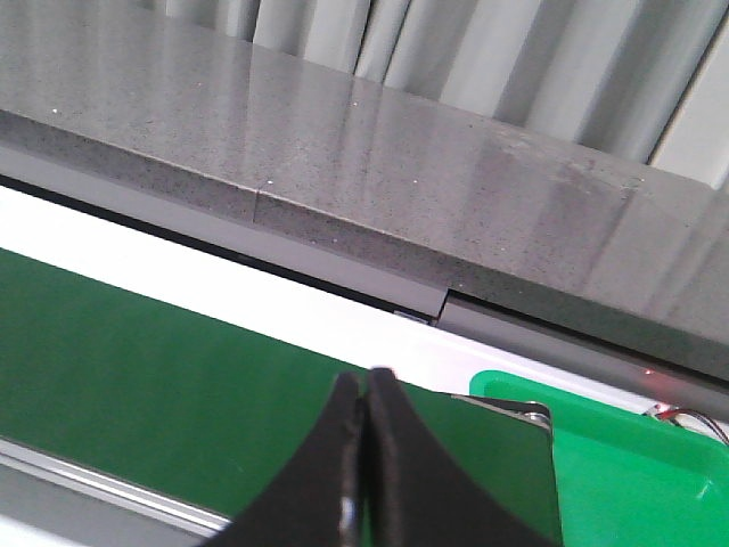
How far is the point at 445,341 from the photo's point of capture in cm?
58.9

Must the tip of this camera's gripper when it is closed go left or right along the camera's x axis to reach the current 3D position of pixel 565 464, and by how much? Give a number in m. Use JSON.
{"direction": "right", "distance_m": 0.170}

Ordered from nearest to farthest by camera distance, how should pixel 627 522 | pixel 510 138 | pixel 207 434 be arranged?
pixel 207 434, pixel 627 522, pixel 510 138

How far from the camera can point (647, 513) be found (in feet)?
1.520

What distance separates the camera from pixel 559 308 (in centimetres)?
56.0

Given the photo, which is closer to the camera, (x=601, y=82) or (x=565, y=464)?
(x=565, y=464)

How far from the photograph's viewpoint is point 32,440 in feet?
1.038

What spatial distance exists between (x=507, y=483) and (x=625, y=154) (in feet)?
2.755

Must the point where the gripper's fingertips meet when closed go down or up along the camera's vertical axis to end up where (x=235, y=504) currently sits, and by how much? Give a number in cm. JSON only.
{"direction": "down", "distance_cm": 10.3}

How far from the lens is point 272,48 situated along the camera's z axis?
1088 mm

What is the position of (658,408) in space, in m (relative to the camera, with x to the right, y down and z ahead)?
(0.294, 0.149, 0.570)

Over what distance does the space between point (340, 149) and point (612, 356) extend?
1.329ft

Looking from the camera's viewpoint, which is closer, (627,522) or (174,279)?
(627,522)

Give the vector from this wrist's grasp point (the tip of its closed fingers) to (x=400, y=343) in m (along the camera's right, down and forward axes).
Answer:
(0.032, 0.052, 0.454)

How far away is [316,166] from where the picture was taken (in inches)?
26.10

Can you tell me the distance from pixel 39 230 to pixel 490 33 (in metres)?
0.792

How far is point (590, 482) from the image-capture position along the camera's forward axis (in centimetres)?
47.8

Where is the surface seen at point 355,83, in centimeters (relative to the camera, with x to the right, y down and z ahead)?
(-2.4, -32.8, 103.0)

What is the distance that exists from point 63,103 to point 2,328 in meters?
0.379

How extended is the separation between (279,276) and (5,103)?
358 mm

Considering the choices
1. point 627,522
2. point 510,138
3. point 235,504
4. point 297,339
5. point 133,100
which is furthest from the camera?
point 510,138

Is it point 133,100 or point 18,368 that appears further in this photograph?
point 133,100

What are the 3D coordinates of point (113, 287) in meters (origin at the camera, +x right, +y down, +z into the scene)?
(-0.198, 0.020, 0.435)

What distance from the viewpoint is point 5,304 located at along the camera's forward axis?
0.395m

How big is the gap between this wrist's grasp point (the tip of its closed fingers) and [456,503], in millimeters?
50

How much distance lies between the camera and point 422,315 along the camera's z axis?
2.005ft

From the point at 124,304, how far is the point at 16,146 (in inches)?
12.93
